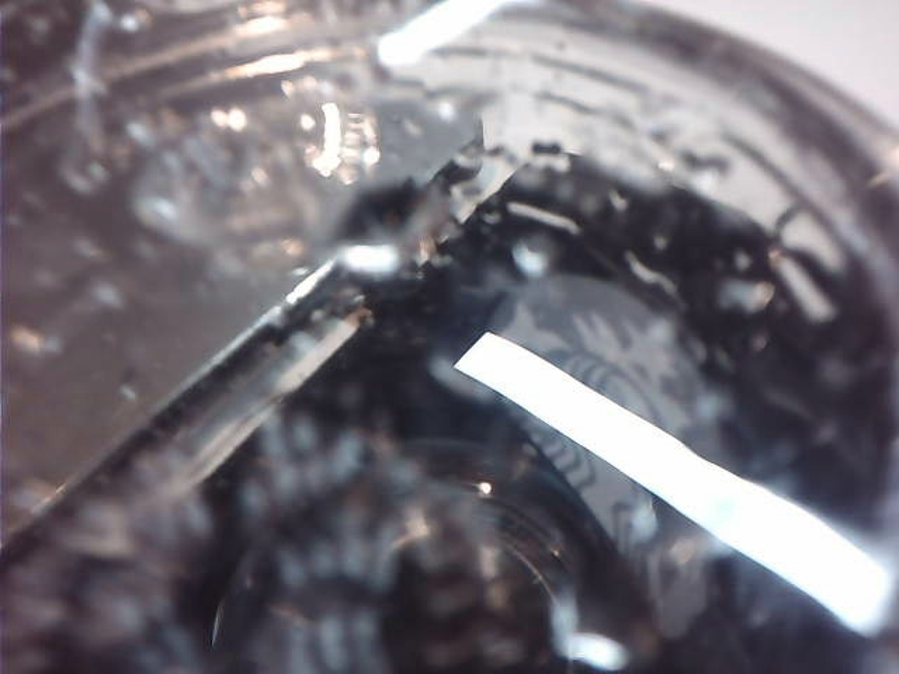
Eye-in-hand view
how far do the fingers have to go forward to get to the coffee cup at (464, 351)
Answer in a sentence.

Counting only the direction the gripper points, the coffee cup at (464, 351) is ahead of the jaw tips by 0.085 metres.

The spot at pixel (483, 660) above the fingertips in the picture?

No.

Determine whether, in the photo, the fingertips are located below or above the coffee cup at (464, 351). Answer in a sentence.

In the photo, the fingertips are below the coffee cup at (464, 351).

